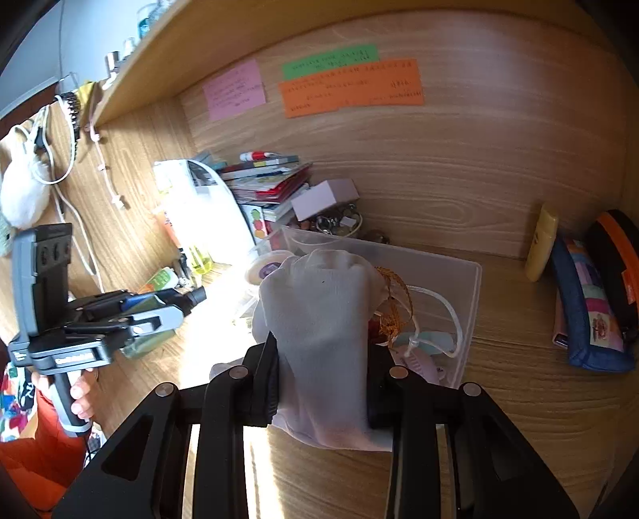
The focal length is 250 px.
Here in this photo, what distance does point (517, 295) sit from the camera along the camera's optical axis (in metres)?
0.235

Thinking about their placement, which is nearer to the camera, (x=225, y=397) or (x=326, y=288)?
(x=225, y=397)

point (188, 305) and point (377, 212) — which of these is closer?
point (188, 305)

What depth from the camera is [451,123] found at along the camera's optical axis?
0.761 feet

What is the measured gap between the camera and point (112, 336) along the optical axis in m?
0.118

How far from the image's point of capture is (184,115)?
410mm

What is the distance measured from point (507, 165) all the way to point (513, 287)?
15.7cm

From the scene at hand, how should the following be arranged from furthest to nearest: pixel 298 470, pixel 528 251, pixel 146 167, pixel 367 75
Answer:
1. pixel 146 167
2. pixel 528 251
3. pixel 367 75
4. pixel 298 470

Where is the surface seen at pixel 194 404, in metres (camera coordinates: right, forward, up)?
(-0.040, 0.066, -0.045)

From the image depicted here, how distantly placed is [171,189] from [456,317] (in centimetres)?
44.1

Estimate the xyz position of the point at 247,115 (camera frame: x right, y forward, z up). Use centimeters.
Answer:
(-11.7, 36.0, 26.3)

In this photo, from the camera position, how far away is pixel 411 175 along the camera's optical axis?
1.001 feet

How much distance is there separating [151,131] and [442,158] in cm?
51.7

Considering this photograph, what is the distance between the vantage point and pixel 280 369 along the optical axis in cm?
8.6

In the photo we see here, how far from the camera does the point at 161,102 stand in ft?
1.157

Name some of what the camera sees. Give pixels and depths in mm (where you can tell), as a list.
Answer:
- white bag (324, 319): 92 mm
- clear box (459, 276)

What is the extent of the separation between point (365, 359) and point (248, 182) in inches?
12.23

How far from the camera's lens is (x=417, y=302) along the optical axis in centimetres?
27.1
